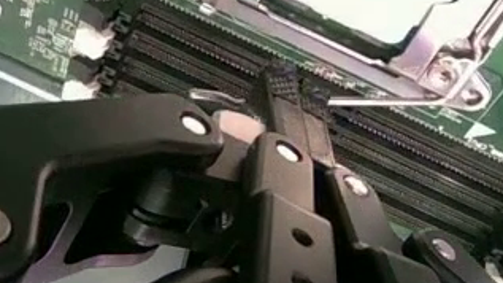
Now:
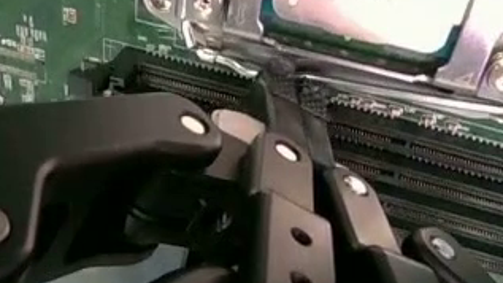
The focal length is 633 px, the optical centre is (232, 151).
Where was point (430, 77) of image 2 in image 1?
[385, 62]
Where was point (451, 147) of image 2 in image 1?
[386, 119]
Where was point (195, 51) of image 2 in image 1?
[196, 4]
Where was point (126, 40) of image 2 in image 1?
out of view
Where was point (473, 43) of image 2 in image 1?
[424, 43]
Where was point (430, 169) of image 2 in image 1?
[367, 134]
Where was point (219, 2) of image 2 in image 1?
out of view
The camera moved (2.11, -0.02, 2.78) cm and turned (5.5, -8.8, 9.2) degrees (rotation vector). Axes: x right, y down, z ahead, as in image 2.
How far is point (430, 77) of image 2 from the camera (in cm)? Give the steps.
Same point in image 1: (385, 62)
Lens distortion: small
Without the rotation = (385, 62) rotated by (-5.5, 8.8, -9.2) degrees = (478, 88)
Disparity in x = 478 - 430 = 48 px
Pixels from centre = 478 - 232 = 246 px
Depth = (focal length * move right - pixels from centre * move ahead) / disparity = (633 * 2.11 - 246 * 2.78) / 48 = (1335.63 - 683.88) / 48 = 651.75 / 48 = 13.6 cm
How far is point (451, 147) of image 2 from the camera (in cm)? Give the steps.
Same point in image 1: (386, 119)
Lens distortion: small
Without the rotation = (386, 119) rotated by (-5.5, 8.8, -9.2) degrees = (490, 146)
Disparity in x = 490 - 451 = 39 px
Pixels from centre = 490 - 232 = 258 px
Depth = (focal length * move right - pixels from centre * move ahead) / disparity = (633 * 2.11 - 258 * 2.78) / 39 = (1335.63 - 717.24) / 39 = 618.39 / 39 = 15.9 cm
